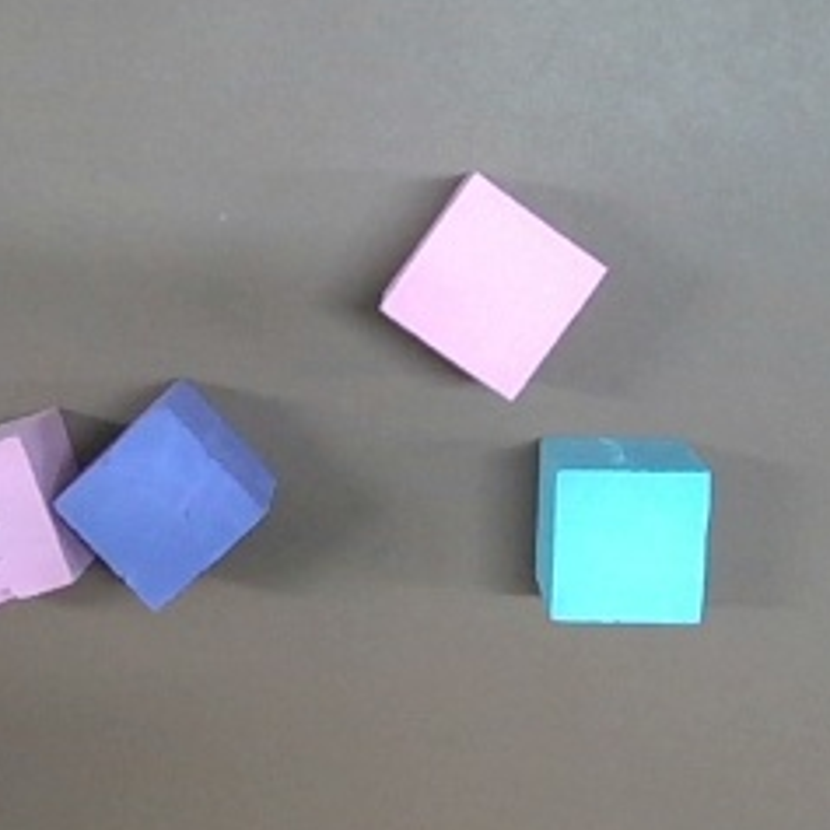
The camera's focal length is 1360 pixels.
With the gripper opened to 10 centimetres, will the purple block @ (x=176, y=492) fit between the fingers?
Yep.
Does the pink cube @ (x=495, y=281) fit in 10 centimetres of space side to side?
Yep.
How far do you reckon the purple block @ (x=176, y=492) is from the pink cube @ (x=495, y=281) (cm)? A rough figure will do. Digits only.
14
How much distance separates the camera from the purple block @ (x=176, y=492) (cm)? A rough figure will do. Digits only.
51
